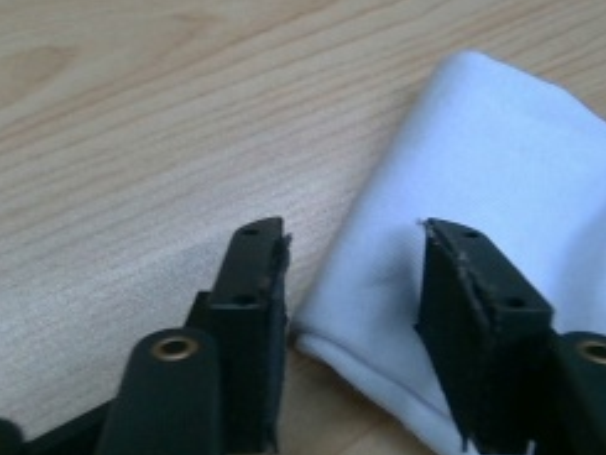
Estimate the distance from the camera to the sock located at (542, 196).
About 0.110 metres.

depth of the spot at pixel (441, 359)
0.084 metres.

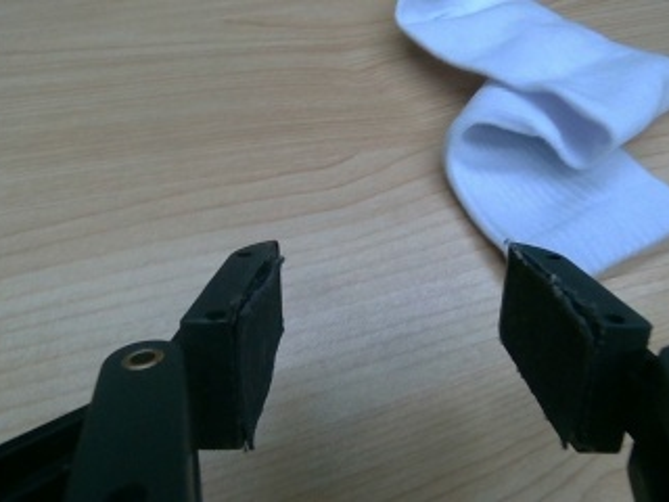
Estimate the distance from the camera to the spot at pixel (320, 80).
About 0.191 metres.

depth of the folded sock located at (559, 137)
0.149 metres.

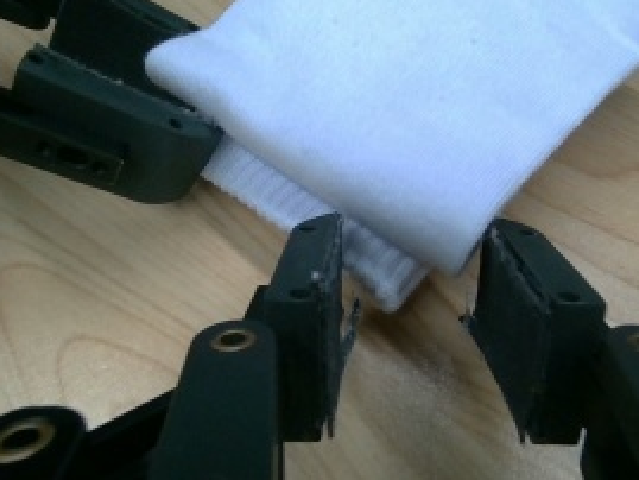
Estimate the distance from the camera to the cloth located at (438, 89).
About 0.093 metres.

depth of the spot at pixel (547, 196)
0.125 metres.

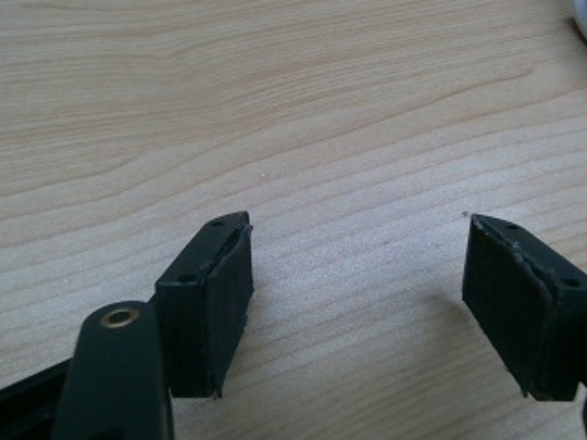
Estimate the distance from the camera to the spot at pixel (477, 109).
About 0.146 metres.

depth of the spot at pixel (303, 222)
0.120 metres.

